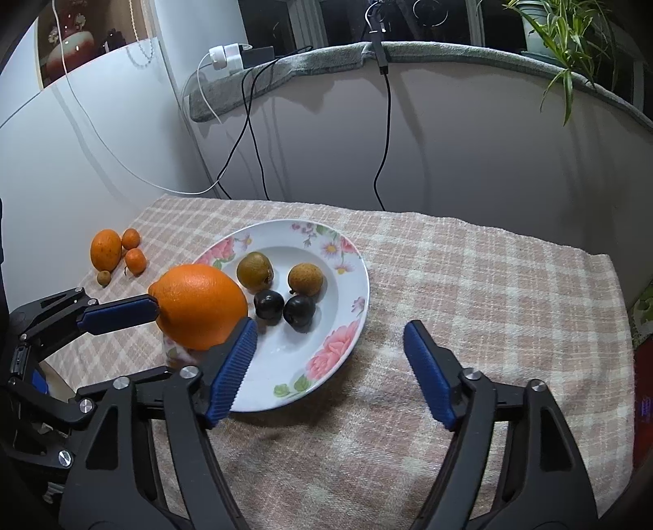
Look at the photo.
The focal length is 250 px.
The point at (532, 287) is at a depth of 0.173 m.
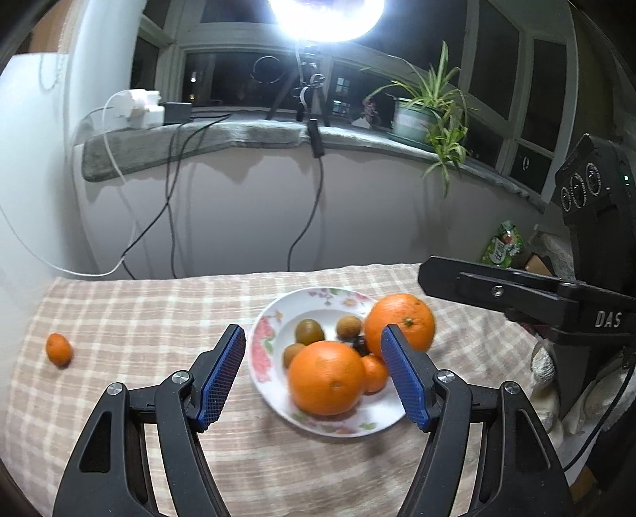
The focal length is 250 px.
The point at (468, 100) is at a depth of 1.059 m.
